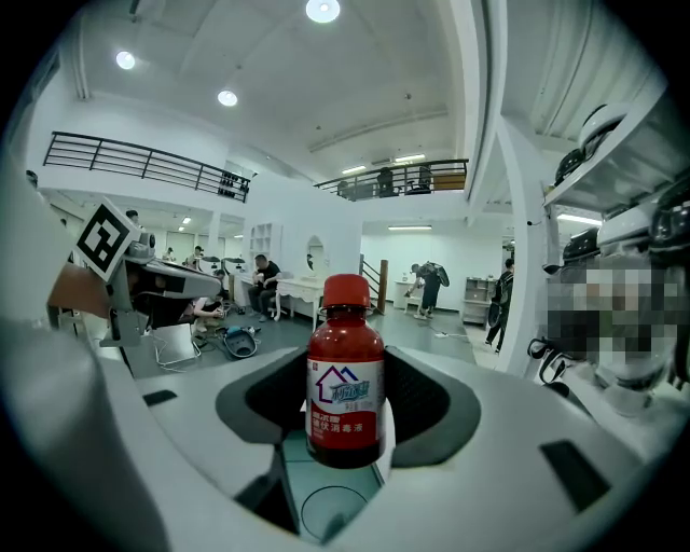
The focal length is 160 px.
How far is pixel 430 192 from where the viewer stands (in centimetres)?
348.5

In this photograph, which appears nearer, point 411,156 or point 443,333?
point 443,333

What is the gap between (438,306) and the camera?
13.802 ft

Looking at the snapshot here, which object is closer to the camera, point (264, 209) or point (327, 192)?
point (327, 192)

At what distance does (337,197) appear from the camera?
271.8 cm

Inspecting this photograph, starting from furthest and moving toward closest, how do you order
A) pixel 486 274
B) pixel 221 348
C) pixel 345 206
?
pixel 486 274
pixel 345 206
pixel 221 348

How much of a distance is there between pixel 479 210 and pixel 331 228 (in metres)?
2.91

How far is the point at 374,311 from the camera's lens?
149.72 inches

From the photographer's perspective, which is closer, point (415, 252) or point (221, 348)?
point (221, 348)

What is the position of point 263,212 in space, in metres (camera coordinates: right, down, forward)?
(-2.154, -1.462, 3.779)

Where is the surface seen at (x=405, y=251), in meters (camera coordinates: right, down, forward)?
(1.721, -0.547, 4.682)

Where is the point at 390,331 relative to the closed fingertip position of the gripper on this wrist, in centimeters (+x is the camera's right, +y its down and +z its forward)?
(77.7, 105.3, 267.6)

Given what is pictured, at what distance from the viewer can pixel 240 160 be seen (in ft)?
16.53

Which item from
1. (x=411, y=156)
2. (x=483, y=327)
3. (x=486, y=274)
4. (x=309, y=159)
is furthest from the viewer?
(x=309, y=159)

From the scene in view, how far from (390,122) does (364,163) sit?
8.842 feet

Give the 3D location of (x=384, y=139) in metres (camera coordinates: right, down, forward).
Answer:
(1.438, -5.167, 5.374)

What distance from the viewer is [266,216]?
3.70m

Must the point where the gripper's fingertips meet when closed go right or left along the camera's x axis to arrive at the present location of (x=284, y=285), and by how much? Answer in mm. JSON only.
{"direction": "left", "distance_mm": 1098}

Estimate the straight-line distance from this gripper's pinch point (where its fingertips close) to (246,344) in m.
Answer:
2.35

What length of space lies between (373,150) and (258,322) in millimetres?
7539

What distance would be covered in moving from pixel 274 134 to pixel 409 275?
277.62 inches

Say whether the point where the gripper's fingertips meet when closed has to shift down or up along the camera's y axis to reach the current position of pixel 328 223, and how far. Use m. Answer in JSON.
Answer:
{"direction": "up", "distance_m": 0.861}

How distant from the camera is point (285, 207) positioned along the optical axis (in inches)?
132.03

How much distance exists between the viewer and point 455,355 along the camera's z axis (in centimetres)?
192.7

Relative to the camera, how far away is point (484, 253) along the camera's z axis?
3.60 metres

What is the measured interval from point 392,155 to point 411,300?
6325 millimetres

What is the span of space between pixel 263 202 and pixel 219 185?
2080mm
